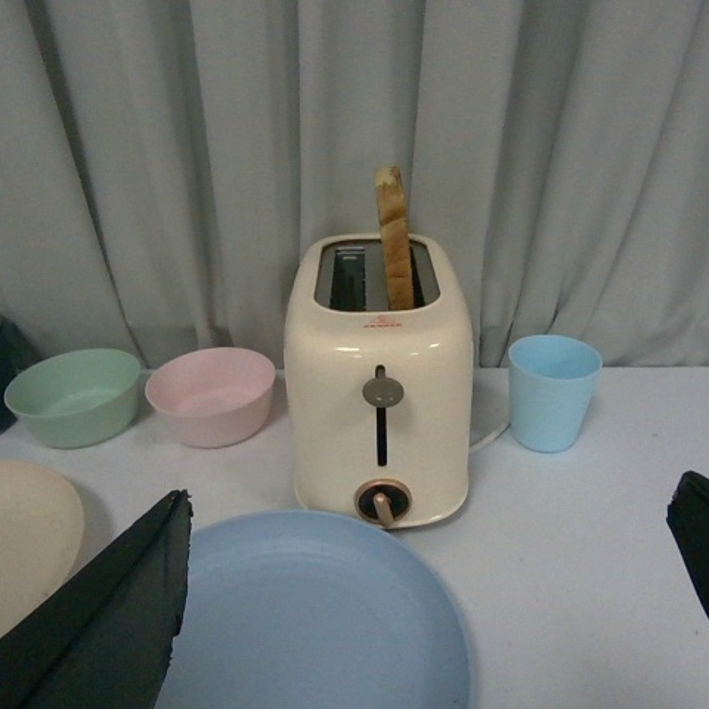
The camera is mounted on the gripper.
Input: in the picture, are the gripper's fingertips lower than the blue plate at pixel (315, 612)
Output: No
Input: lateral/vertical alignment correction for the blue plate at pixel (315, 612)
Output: Left: 37 millimetres, down: 253 millimetres
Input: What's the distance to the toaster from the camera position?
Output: About 350 millimetres
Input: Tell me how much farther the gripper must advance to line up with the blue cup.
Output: About 318 millimetres
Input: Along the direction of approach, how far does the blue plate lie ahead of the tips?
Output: About 165 millimetres
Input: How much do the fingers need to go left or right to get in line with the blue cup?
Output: Right: 137 millimetres
